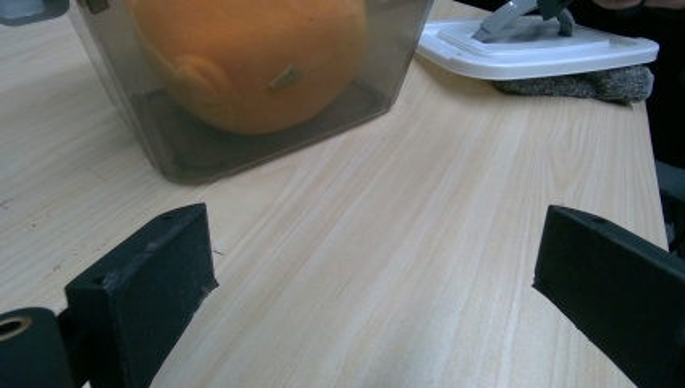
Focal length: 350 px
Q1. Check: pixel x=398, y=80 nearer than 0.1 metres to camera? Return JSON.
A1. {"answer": false}

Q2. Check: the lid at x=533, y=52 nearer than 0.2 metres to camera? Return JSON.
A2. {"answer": false}

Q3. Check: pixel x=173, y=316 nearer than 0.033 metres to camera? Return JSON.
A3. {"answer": false}

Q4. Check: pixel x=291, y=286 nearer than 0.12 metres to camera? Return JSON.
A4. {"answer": false}

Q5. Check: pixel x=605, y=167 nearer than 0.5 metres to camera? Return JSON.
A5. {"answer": true}

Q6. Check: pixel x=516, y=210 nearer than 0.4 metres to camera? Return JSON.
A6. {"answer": true}

